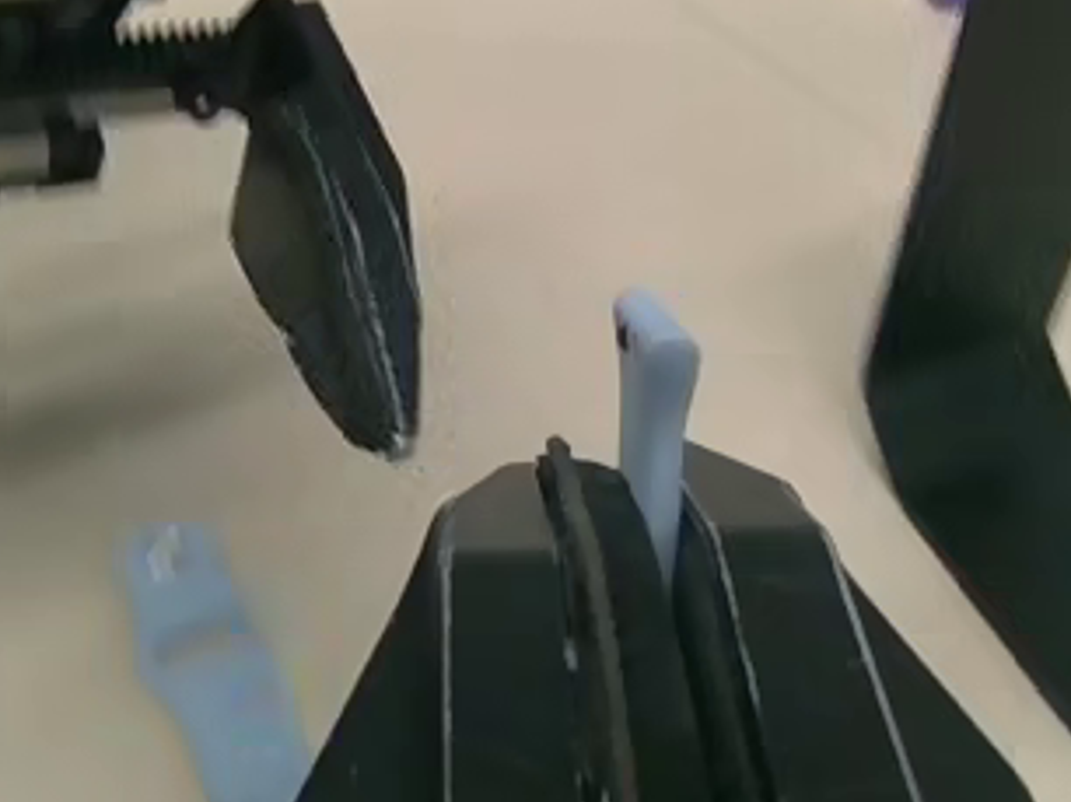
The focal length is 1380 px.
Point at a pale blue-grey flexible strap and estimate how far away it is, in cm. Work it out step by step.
Location: (201, 653)
Opposite edges: (174, 713), (274, 664)
Span in pixels = sqrt((274 - 174)^2 + (713 - 664)^2) = 111 px
Physical span ≈ 2.0 cm
Depth = focal length * physical span / span in pixels = 1380 * 2.0 / 111 = 24.9 cm
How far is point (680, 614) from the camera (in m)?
0.073
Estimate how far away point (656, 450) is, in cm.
8.1
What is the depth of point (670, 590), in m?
0.075
